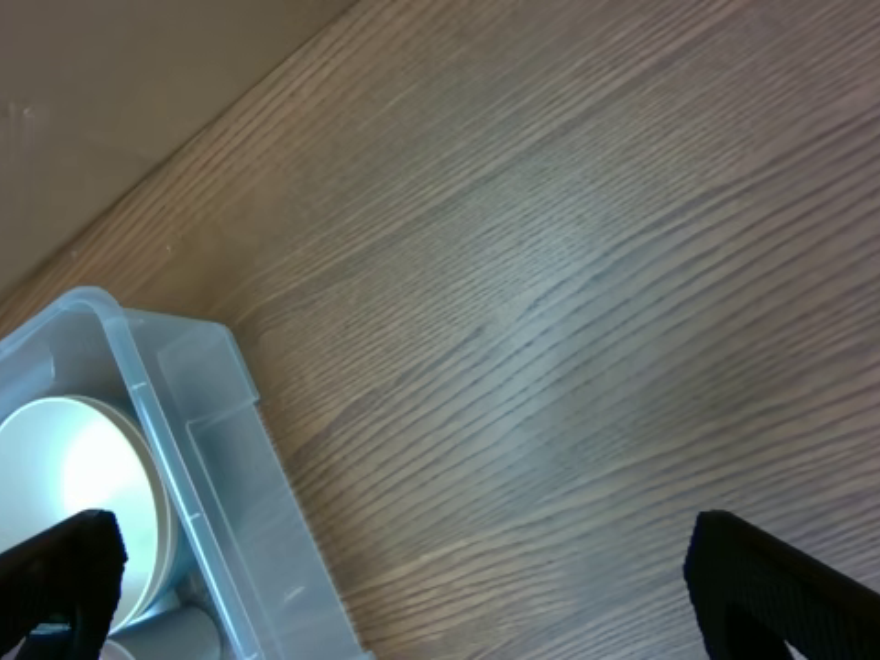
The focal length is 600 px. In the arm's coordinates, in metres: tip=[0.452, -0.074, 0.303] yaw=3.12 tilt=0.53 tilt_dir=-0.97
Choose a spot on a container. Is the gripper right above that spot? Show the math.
Container: pixel (154, 363)
Going straight down, the gripper lands at: (552, 379)
Error right in the picture: about -0.223 m
Error up in the picture: about 0.011 m
Picture right, in the arm's axes = (cos(yaw), sin(yaw)) = (cos(3.12), sin(3.12)) = (-1.000, 0.022)
Picture up, in the arm's axes = (-sin(yaw), cos(yaw)) = (-0.022, -1.000)
Move = error right * picture right + error up * picture up = -0.223 * (-1.000, 0.022) + 0.011 * (-0.022, -1.000) = (0.223, -0.016) m
Goal = tip + move = (0.452, -0.074) + (0.223, -0.016) = (0.675, -0.090) m
Distance to move = sqrt(0.223^2 + (-0.016)^2) = 0.224 m
Lined up (within 0.02 m)? 0.224 >= 0.02, so no
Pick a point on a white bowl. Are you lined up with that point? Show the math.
White bowl: pixel (68, 464)
Going straight down, the gripper lands at: (552, 379)
Error right in the picture: about -0.345 m
Error up in the picture: about -0.071 m
Picture right, in the arm's axes = (cos(yaw), sin(yaw)) = (cos(3.12), sin(3.12)) = (-1.000, 0.022)
Picture up, in the arm's axes = (-sin(yaw), cos(yaw)) = (-0.022, -1.000)
Move = error right * picture right + error up * picture up = -0.345 * (-1.000, 0.022) + (-0.071) * (-0.022, -1.000) = (0.347, 0.063) m
Goal = tip + move = (0.452, -0.074) + (0.347, 0.063) = (0.799, -0.011) m
Distance to move = sqrt(0.347^2 + 0.063^2) = 0.353 m
Lined up (within 0.02 m)? 0.353 >= 0.02, so no
